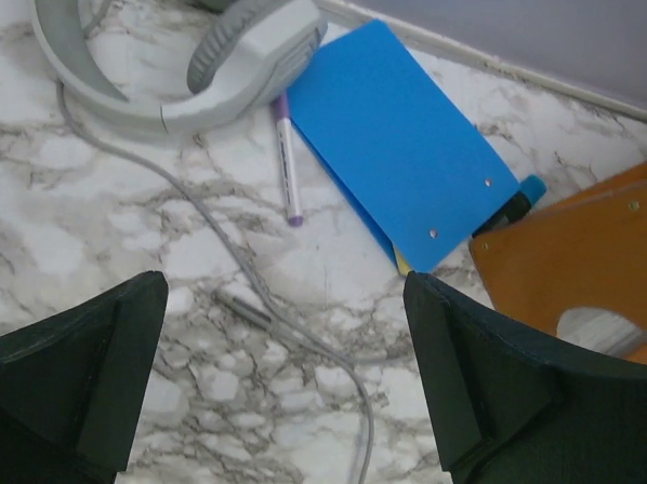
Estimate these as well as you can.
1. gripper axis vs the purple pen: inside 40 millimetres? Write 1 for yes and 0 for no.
0
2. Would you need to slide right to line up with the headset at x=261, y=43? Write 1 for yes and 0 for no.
0
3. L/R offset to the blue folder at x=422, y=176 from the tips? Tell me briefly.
116 millimetres right.
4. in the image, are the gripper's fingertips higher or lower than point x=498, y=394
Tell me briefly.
The gripper's fingertips are higher in the image.
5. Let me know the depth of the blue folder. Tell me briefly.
392 millimetres.
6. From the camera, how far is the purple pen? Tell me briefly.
I'd estimate 367 millimetres.
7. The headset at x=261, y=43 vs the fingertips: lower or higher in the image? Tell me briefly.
In the image, the headset at x=261, y=43 appears higher than the fingertips.
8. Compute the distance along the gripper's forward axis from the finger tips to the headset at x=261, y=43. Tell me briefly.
That'd be 191 millimetres.
